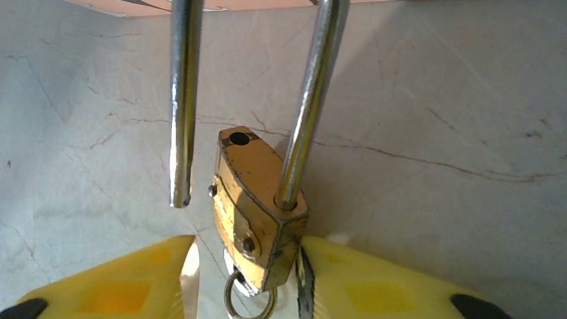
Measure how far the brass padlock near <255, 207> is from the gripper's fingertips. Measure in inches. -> Around 0.7 in.
